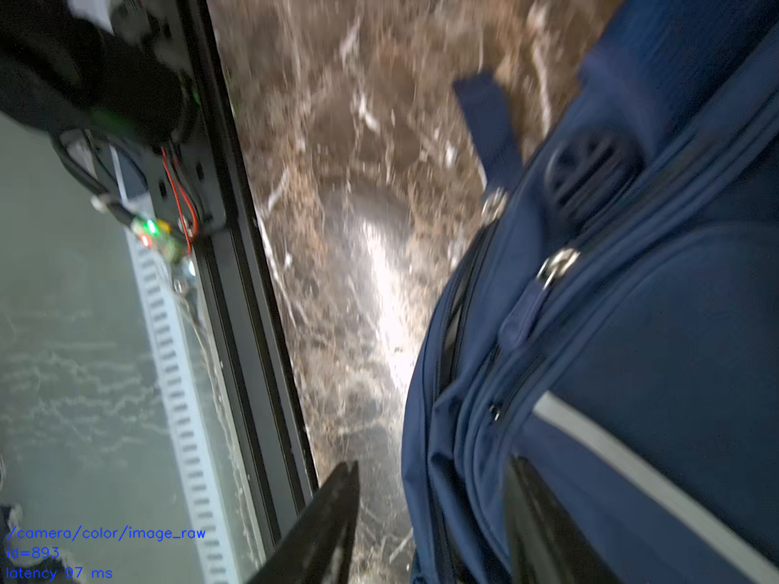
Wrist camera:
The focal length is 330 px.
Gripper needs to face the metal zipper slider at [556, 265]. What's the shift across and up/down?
Right 5.0 cm, up 3.7 cm

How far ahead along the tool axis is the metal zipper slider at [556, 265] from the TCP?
6.1 cm

